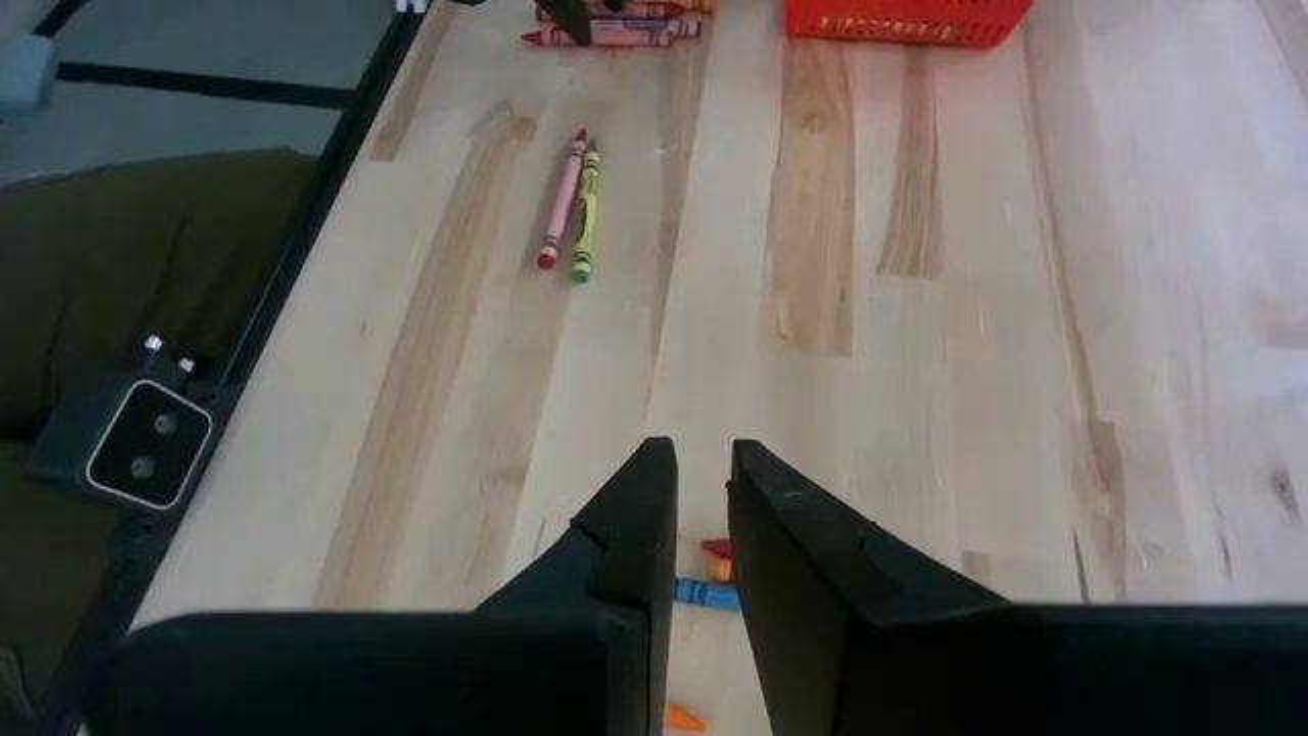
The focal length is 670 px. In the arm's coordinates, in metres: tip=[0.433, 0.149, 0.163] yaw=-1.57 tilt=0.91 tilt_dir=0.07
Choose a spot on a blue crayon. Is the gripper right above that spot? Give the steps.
Blue crayon: pixel (702, 593)
Going straight down, the gripper lands at: (715, 637)
Error right in the image ≈ -0.005 m
Error up in the image ≈ 0.014 m
Image right, in the arm's axes = (cos(yaw), sin(yaw)) = (cos(-1.57), sin(-1.57)) = (0.001, -1.000)
Image up, in the arm's axes = (-sin(yaw), cos(yaw)) = (1.000, 0.001)
Move = error right × image right + error up × image up = -0.005 × (0.001, -1.000) + 0.014 × (1.000, 0.001) = (0.014, 0.005) m
Goal = tip + move = (0.433, 0.149) + (0.014, 0.005) = (0.447, 0.154) m
Distance to move = √(0.014² + 0.005²) = 0.015 m
Lined up (within 0.02 m)? 0.015 < 0.02, so yes
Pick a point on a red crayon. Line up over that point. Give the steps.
Red crayon: pixel (605, 39)
Going straight down, the gripper lands at: (715, 637)
Error right in the image ≈ -0.052 m
Error up in the image ≈ 0.338 m
Image right, in the arm's axes = (cos(yaw), sin(yaw)) = (cos(-1.57), sin(-1.57)) = (0.001, -1.000)
Image up, in the arm's axes = (-sin(yaw), cos(yaw)) = (1.000, 0.001)
Move = error right × image right + error up × image up = -0.052 × (0.001, -1.000) + 0.338 × (1.000, 0.001) = (0.338, 0.052) m
Goal = tip + move = (0.433, 0.149) + (0.338, 0.052) = (0.771, 0.201) m
Distance to move = √(0.338² + 0.052²) = 0.342 m
Lined up before the move (within 0.02 m)? 0.342 ≥ 0.02, so no
